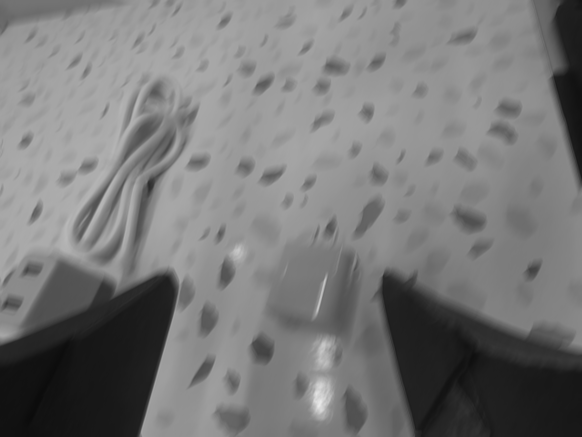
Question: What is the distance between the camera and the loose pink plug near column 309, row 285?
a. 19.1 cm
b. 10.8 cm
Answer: a. 19.1 cm

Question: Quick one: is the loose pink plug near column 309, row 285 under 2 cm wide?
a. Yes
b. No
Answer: b. No

